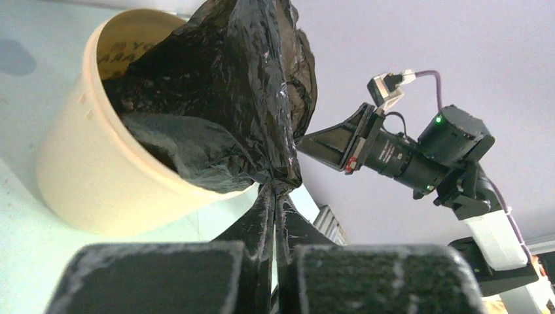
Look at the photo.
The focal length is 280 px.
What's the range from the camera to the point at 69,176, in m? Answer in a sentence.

I'd say 0.298 m.

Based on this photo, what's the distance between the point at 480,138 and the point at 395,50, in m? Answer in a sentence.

That's roughly 0.459 m.

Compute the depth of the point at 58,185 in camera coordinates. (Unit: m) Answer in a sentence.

It's about 0.322 m away.

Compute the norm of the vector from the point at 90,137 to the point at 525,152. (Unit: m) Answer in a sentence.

That's roughly 0.878 m.

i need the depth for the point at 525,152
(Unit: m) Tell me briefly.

0.676 m, roughly.

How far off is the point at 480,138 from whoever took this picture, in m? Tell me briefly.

About 0.334 m from the camera.

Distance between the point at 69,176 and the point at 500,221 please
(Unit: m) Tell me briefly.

Just about 0.569 m.

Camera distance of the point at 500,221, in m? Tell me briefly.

Roughly 0.413 m.

